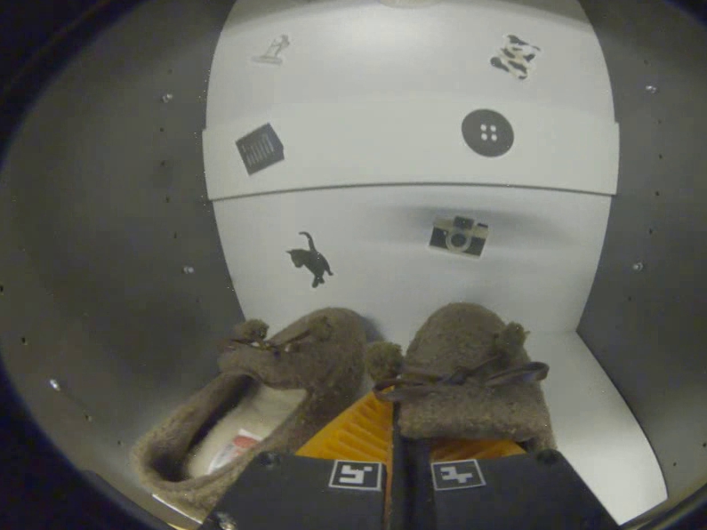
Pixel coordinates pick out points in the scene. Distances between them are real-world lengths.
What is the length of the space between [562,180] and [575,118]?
0.066m

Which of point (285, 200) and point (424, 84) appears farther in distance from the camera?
point (285, 200)

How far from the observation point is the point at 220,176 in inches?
8.98

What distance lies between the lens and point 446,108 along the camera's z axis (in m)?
0.172

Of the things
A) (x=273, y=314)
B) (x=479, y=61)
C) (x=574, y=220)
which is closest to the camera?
(x=479, y=61)

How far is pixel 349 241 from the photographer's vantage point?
0.244 m

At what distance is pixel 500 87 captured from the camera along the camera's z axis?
0.502 feet

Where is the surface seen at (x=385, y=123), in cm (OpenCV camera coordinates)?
(1.9, -12.0, 18.6)

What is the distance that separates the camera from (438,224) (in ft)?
0.729

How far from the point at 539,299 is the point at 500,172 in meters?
0.147

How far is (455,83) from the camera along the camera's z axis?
16.0cm

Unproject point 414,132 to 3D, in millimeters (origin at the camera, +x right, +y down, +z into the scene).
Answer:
(40, -112, 184)

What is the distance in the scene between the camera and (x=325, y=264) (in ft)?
0.850

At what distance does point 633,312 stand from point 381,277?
8.95 inches

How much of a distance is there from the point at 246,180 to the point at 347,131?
0.098 metres

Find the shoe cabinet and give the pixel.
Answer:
(93,240)

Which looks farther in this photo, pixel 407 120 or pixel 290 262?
pixel 290 262

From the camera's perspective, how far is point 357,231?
0.239 m
